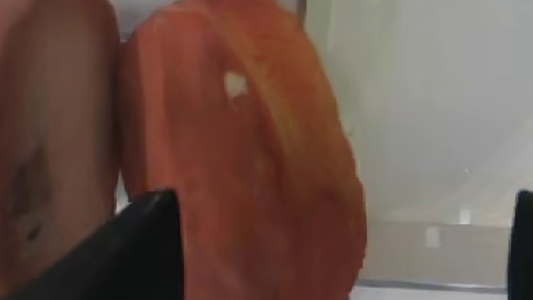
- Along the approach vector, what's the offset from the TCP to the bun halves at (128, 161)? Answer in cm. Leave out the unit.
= 6.8
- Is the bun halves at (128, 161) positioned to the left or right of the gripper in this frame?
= left
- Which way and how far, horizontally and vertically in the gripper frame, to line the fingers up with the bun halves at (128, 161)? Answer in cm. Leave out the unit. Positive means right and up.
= -6.2, -2.7
